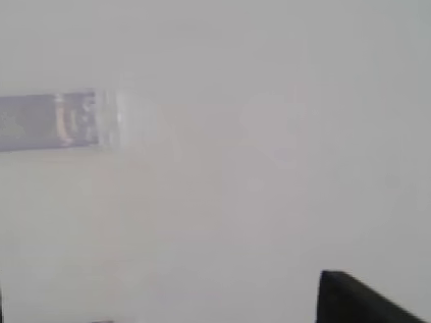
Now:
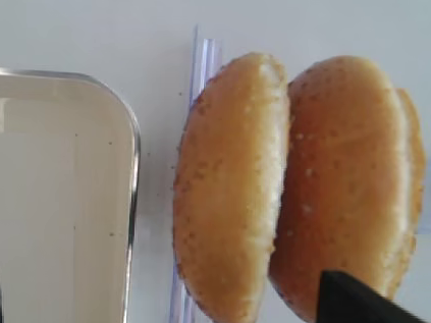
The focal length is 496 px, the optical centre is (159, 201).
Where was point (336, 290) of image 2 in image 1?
on the gripper
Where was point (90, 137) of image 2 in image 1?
out of view
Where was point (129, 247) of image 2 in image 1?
out of view
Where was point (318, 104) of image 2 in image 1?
out of view
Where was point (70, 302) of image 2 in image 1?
out of view
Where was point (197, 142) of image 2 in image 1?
out of view
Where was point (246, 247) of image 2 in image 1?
out of view
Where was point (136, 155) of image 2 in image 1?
out of view
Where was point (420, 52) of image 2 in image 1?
out of view
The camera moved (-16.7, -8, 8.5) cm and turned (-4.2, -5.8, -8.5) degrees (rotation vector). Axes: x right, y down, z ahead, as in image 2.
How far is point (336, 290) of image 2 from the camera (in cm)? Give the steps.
In image 1: it moves with the camera, so can't triangulate
Estimated depth ≈ 10.9 cm
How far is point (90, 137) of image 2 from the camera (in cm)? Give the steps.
In image 1: out of view, so can't triangulate
Estimated depth ≈ 23.1 cm
